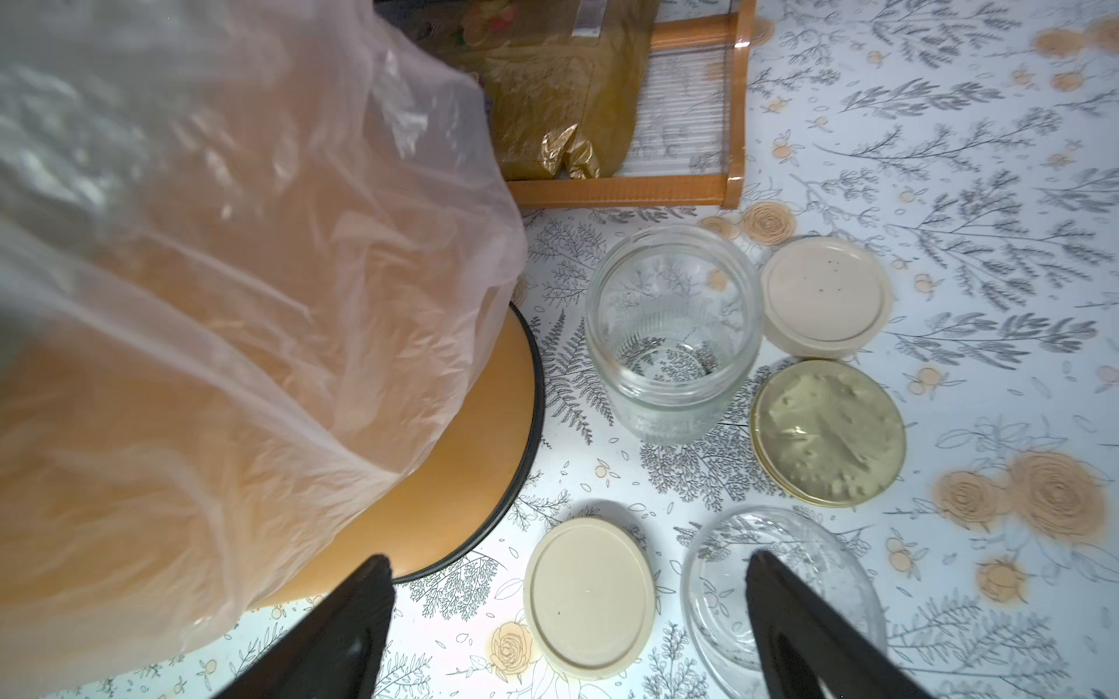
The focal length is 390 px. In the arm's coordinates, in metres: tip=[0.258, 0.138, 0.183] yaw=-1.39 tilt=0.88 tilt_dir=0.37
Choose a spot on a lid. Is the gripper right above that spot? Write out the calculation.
Lid: at (588, 578)
Going straight down, the gripper lands at: (622, 547)
Offset right in the picture ≈ -0.021 m
Offset up in the picture ≈ -0.016 m
Picture right, in the arm's axes = (cos(yaw), sin(yaw)) = (cos(-1.39), sin(-1.39)) = (0.180, -0.984)
Picture up, in the arm's axes = (-sin(yaw), cos(yaw)) = (0.984, 0.180)
Move = offset right × picture right + offset up × picture up = -0.021 × (0.180, -0.984) + (-0.016) × (0.984, 0.180) = (-0.020, 0.018) m
Goal = tip + move = (0.258, 0.138) + (-0.020, 0.018) = (0.238, 0.156) m
Distance to move = √((-0.020)² + 0.018²) = 0.027 m
Lined up (within 0.02 m)? 0.027 ≥ 0.02, so no
